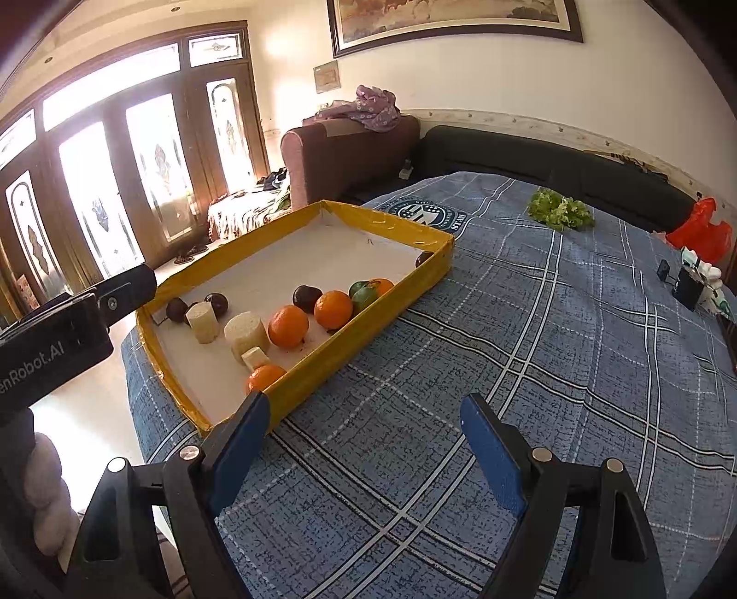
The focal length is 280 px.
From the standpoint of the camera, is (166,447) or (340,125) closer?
(166,447)

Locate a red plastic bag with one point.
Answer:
[700,231]

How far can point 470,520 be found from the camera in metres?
0.126

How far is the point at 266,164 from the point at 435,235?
3396 millimetres

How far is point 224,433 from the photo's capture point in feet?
0.257

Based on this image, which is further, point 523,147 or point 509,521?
point 523,147

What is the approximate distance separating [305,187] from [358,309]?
4.121ft

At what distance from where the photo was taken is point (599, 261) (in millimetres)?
287

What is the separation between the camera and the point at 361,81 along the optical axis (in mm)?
1663

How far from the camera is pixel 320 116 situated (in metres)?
1.260

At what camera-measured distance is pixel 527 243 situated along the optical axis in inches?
14.18

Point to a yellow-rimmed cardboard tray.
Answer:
[414,271]

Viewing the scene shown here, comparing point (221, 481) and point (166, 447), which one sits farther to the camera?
point (166, 447)

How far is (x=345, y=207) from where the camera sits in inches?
15.61

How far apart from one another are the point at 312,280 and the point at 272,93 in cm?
326.5

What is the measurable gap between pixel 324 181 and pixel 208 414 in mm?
1379

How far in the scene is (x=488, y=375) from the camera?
0.681 ft

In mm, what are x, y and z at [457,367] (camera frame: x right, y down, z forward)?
(74, 39, 215)

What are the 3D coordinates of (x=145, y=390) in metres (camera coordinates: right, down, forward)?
(-0.203, 0.068, 0.198)
